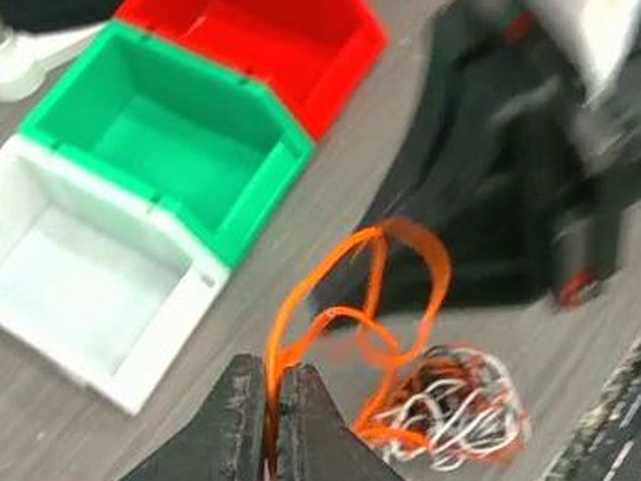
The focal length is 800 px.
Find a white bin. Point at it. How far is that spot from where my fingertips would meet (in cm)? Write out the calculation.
Where the fingertips would meet: at (265, 371), depth ≈ 14.9 cm
White bin: at (74, 269), depth ≈ 61.3 cm
Ahead = object depth - fingertip depth = 61.3 - 14.9 = 46.4 cm
Right of the fingertips ≈ -15.4 cm
Down from the fingertips ≈ -2.2 cm
Distance = √(ahead² + right² + down²) = √(46.4² + (-15.4)² + (-2.2)²) = 48.9 cm
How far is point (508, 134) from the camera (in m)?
0.217
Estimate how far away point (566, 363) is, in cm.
55.9
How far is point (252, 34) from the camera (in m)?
0.697
